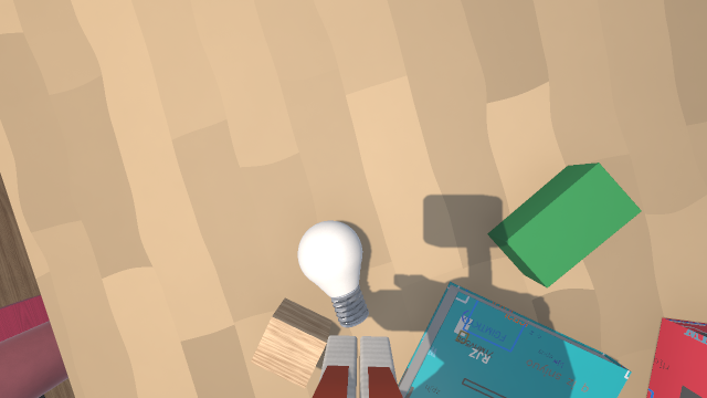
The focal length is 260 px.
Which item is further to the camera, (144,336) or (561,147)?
(144,336)

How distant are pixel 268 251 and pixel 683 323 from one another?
0.358 m

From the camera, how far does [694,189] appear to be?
0.713 ft

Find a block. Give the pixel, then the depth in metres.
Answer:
[293, 343], 0.204 metres

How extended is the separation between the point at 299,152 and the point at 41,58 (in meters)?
0.251

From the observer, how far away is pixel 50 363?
34.5 cm

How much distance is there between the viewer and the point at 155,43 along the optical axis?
0.752 feet

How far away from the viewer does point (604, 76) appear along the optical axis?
0.215 metres

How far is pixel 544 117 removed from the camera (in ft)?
0.719

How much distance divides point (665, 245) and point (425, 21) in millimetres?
280

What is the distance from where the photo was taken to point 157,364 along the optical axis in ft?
0.808

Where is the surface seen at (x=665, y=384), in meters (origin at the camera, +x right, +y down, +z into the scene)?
(0.261, 0.155, 0.216)

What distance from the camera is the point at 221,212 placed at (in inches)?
9.27

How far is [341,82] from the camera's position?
0.224 metres

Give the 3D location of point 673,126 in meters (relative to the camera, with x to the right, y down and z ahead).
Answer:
(0.266, -0.060, 0.215)

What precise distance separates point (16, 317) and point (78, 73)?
142.7cm

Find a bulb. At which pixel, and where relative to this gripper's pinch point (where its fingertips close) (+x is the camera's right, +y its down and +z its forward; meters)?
(335, 268), offset (-0.015, -0.005, 0.087)
